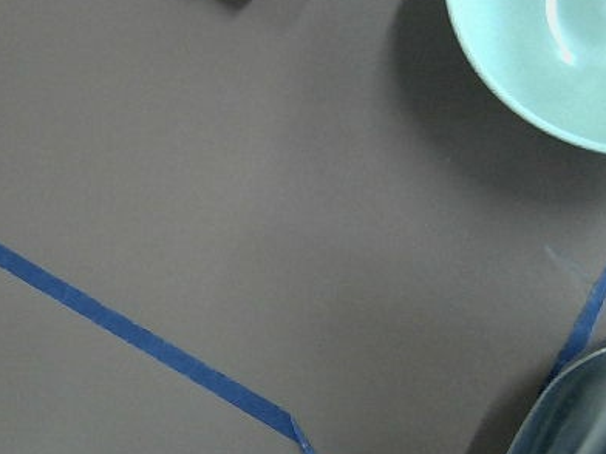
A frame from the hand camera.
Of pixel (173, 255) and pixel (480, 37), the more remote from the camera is pixel (173, 255).
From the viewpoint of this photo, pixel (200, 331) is 13 inches away.
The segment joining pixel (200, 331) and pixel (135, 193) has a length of 3 inches.
